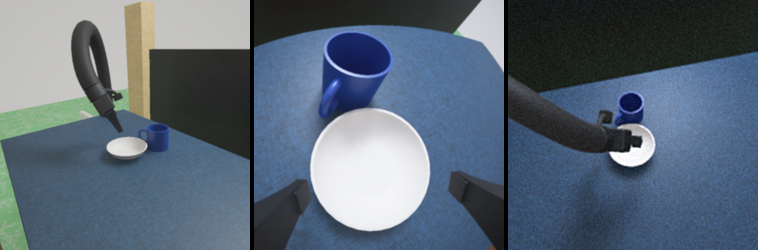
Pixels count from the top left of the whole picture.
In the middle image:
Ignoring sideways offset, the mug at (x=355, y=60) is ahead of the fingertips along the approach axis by 14 cm.
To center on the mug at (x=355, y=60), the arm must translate left.
